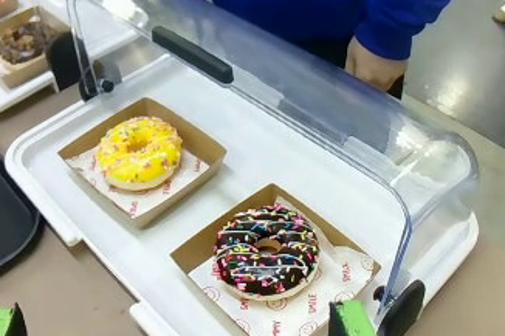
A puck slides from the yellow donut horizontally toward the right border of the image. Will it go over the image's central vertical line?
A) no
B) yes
B)
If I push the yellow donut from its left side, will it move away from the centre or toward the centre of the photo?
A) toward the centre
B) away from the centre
A)
